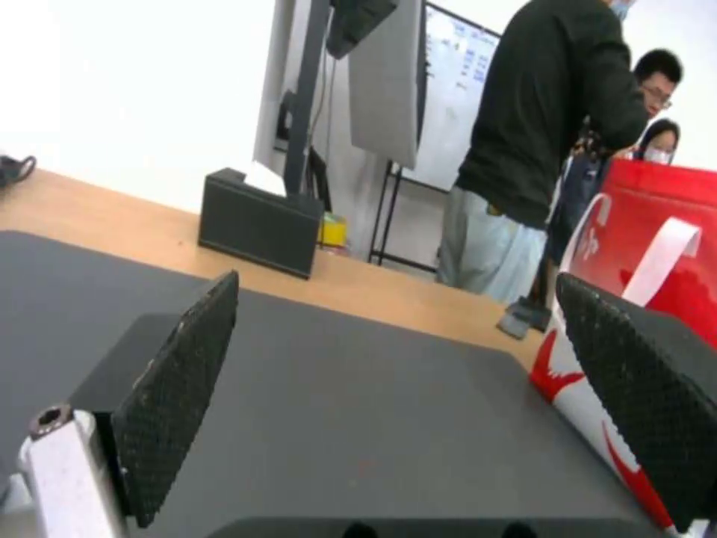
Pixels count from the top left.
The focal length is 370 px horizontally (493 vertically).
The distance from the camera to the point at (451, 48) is 2383 mm.
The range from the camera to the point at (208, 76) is 691 mm.
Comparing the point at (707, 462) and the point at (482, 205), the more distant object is the point at (482, 205).
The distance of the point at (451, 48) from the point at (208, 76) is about 2083 mm.
